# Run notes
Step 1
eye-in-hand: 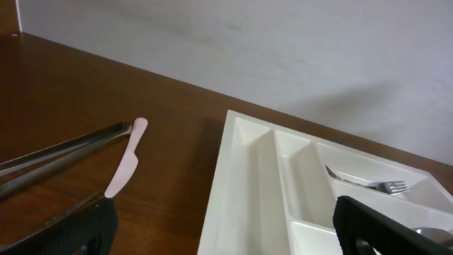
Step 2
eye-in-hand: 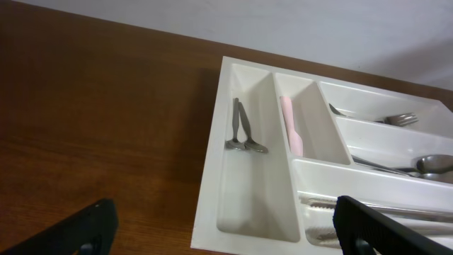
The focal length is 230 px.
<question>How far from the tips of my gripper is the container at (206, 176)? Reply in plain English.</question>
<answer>The gap is 12.4 cm.</answer>
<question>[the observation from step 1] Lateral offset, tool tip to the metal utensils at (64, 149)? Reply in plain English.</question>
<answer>22.1 cm left, roughly.</answer>
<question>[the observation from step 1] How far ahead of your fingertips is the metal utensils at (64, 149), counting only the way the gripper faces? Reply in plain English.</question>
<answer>Estimated 19.3 cm.</answer>
